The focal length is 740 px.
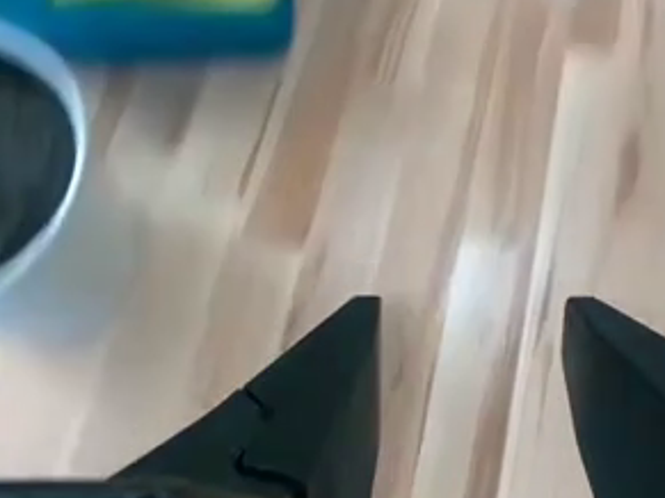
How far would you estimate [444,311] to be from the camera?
0.422 m

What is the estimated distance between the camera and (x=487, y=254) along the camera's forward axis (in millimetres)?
431

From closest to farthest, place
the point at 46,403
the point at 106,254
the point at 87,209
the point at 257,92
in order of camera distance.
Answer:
the point at 87,209 → the point at 106,254 → the point at 46,403 → the point at 257,92

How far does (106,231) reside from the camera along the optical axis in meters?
0.367

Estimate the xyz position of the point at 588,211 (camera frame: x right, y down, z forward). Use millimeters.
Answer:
(155, -23, 435)

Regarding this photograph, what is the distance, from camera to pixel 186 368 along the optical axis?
423mm

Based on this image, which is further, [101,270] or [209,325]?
[209,325]

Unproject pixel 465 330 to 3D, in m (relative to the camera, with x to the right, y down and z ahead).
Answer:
(0.076, 0.046, 0.418)

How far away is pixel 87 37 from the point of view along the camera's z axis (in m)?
0.466

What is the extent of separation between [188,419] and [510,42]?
30.6cm

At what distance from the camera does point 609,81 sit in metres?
0.462

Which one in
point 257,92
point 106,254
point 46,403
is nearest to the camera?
point 106,254

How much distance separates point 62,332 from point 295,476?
37.9 centimetres

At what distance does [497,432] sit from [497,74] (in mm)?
225

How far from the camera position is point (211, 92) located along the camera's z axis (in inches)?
18.79

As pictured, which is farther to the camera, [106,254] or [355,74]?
[355,74]

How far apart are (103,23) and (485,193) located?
25.2cm

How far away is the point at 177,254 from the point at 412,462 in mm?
179

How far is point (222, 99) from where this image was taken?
1.558ft

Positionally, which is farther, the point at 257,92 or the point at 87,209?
the point at 257,92

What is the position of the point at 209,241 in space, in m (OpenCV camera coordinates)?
(-0.071, -0.005, 0.446)

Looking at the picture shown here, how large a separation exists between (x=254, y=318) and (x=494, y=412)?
0.471 ft

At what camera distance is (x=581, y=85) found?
0.462 meters
